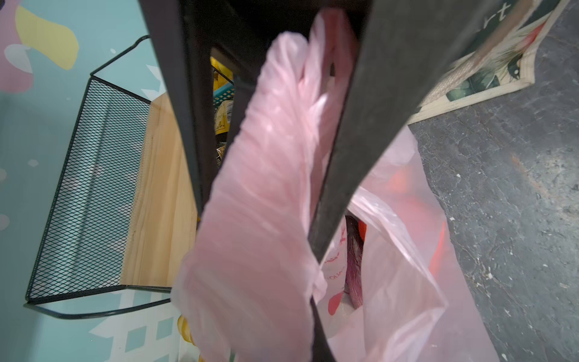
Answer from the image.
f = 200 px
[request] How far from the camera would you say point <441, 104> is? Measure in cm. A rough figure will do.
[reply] 29 centimetres.
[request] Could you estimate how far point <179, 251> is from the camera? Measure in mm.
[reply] 240 millimetres.
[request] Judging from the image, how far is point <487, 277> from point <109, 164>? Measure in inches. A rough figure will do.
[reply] 23 inches.
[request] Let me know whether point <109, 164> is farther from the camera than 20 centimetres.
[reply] Yes.
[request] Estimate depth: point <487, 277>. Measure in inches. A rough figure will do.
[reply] 9 inches.
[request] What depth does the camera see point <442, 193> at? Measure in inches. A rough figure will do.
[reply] 10 inches.
